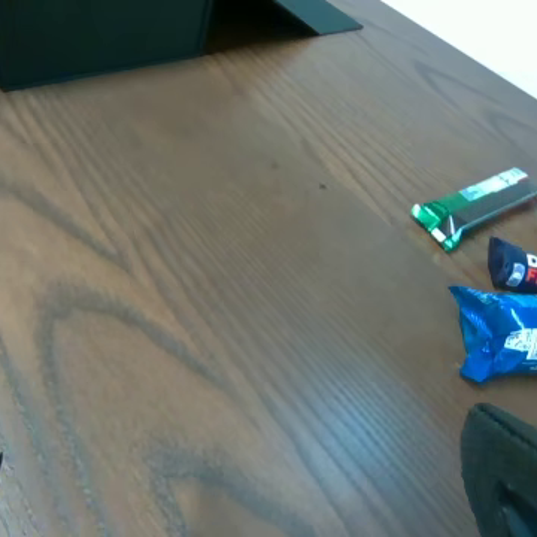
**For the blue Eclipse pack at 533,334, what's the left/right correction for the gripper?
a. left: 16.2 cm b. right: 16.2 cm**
b.

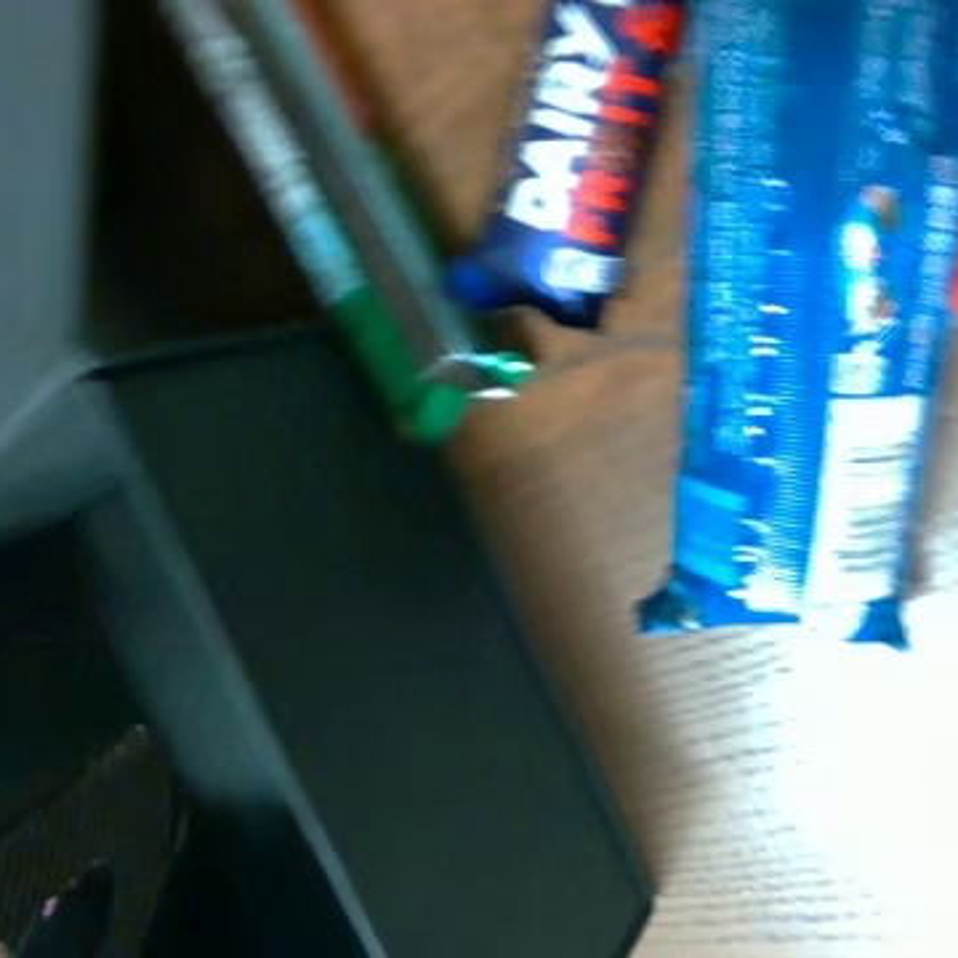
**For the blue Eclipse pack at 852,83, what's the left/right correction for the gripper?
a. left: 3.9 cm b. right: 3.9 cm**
b.

